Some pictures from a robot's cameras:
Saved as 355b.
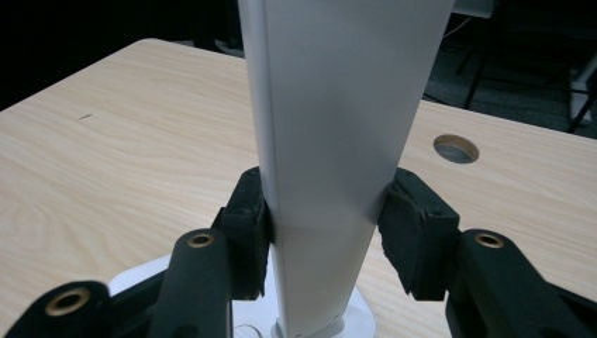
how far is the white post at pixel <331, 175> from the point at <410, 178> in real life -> The point at <410, 178> and the white post at pixel <331, 175> sit about 0.029 meters from each other.
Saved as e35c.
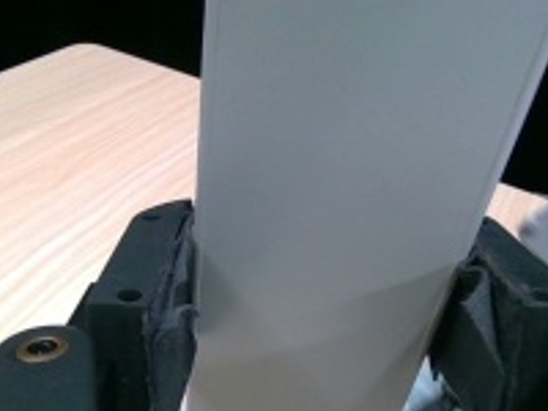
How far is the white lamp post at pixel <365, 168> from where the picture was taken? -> The picture puts the white lamp post at pixel <365, 168> at a depth of 0.081 meters.
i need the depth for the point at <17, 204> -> The picture puts the point at <17, 204> at a depth of 0.427 meters.
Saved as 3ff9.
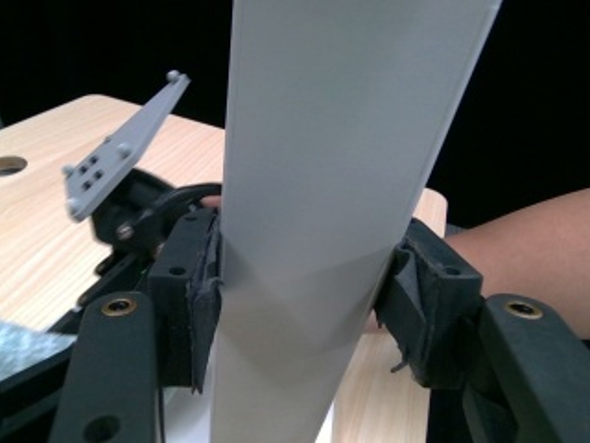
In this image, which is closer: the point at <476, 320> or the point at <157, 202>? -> Between the point at <476, 320> and the point at <157, 202>, the one more in the foreground is the point at <476, 320>.
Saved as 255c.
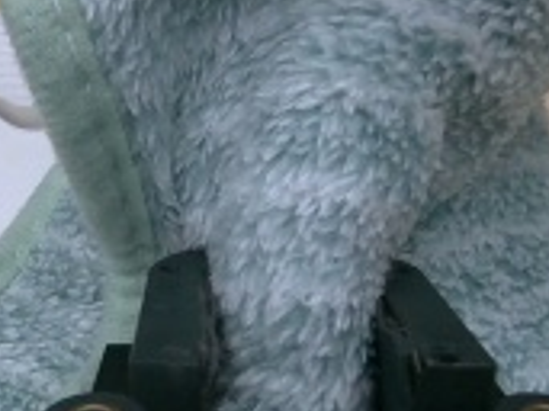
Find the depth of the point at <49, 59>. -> The camera sees the point at <49, 59> at a depth of 0.082 meters.
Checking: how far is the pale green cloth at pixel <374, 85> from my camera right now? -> Measured from the camera, the pale green cloth at pixel <374, 85> is 0.089 meters away.
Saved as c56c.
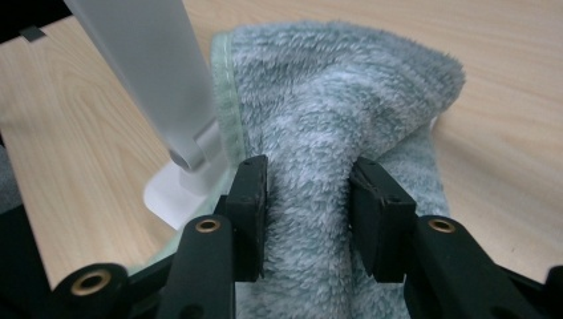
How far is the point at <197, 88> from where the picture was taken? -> Looking through the camera, the point at <197, 88> is about 0.134 meters away.
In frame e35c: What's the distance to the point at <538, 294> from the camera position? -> The point at <538, 294> sits 0.077 meters from the camera.
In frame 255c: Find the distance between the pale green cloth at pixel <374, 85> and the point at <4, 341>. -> The estimated distance from the point at <4, 341> to the pale green cloth at pixel <374, 85> is 0.072 meters.
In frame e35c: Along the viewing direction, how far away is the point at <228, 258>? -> The point at <228, 258> is at a depth of 0.091 meters.
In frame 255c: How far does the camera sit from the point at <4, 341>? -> The z-distance from the camera to the point at <4, 341> is 0.111 meters.
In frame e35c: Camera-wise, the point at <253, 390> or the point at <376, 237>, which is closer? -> Between the point at <253, 390> and the point at <376, 237>, the one closer to the camera is the point at <376, 237>.
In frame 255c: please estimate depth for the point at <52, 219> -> The depth of the point at <52, 219> is 0.131 meters.
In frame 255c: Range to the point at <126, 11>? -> The estimated depth of the point at <126, 11> from the camera is 0.083 meters.
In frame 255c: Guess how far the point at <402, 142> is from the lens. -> The distance between the lens and the point at <402, 142> is 0.089 meters.
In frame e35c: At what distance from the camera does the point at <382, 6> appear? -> The distance from the camera to the point at <382, 6> is 0.070 meters.
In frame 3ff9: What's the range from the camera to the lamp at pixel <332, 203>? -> From where the picture was taken, the lamp at pixel <332, 203> is about 0.084 meters away.
